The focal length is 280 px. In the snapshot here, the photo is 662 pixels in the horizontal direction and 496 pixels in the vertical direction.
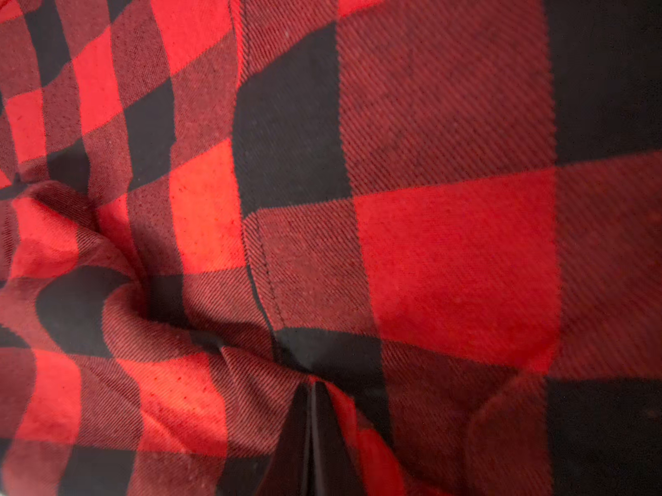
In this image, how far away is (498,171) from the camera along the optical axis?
6.4 cm

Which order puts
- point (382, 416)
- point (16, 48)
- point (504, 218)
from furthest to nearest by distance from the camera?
1. point (16, 48)
2. point (382, 416)
3. point (504, 218)

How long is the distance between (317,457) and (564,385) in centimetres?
5.9

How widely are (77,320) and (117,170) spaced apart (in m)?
0.064

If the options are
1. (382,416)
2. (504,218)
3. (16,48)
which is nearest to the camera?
(504,218)

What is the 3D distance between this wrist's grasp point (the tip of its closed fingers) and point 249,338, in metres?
0.030

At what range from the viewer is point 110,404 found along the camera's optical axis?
4.29 inches

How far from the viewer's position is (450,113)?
0.214 feet

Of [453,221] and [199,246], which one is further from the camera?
[199,246]

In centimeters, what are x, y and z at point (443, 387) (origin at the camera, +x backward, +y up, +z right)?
(-8.2, -3.7, 3.2)

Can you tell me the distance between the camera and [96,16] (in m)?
0.120

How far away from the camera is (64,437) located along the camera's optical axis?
10.9 centimetres

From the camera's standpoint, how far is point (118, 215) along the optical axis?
121mm

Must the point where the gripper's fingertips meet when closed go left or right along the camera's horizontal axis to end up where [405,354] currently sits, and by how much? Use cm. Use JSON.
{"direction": "right", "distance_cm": 2.9}

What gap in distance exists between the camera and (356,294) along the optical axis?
8.4 cm

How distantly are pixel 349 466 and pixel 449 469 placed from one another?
3.9cm

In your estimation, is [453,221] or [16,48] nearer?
[453,221]

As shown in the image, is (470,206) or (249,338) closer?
(470,206)

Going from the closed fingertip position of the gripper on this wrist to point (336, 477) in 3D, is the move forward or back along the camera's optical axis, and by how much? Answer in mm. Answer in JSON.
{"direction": "back", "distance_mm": 36}

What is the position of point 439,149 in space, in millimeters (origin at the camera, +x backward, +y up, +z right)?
(-67, 22, 25)

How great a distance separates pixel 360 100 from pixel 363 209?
0.085 feet

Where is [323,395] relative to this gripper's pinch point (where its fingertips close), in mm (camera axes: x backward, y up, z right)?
(11, 7, 5)

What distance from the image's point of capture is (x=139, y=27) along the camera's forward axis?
109 millimetres

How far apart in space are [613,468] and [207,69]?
15.3 cm

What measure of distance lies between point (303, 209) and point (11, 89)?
223 millimetres

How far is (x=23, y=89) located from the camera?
0.508 ft

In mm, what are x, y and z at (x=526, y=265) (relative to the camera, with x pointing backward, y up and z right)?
(-67, -4, 44)
